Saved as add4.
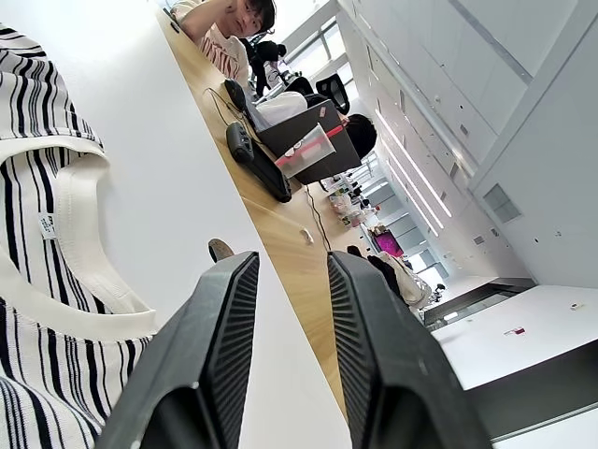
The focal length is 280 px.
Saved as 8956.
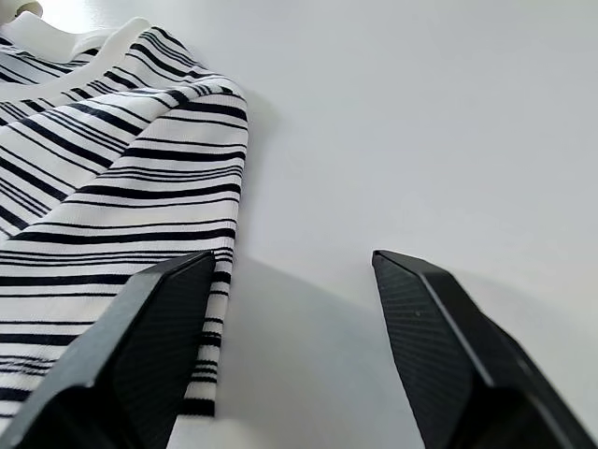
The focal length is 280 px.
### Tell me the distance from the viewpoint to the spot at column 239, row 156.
Estimated at 12 cm.

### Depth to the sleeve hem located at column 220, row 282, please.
It's roughly 10 cm from the lens.

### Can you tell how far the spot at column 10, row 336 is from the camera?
Its depth is about 9 cm.

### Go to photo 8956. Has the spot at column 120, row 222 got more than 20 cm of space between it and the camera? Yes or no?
no

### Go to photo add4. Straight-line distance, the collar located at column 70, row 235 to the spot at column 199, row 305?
Around 17 cm, point to point.

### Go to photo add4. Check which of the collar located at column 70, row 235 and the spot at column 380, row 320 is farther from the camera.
The collar located at column 70, row 235.

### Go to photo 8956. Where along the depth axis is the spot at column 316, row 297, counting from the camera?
Its depth is about 9 cm.

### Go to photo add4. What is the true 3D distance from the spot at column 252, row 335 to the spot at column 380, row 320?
Approximately 4 cm.

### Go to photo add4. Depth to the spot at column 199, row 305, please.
Around 7 cm.

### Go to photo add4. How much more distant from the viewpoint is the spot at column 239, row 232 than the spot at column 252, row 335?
Approximately 31 cm.

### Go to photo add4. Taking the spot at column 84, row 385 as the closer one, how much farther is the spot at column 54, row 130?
That's about 6 cm.

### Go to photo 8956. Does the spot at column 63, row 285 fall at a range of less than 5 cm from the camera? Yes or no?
no

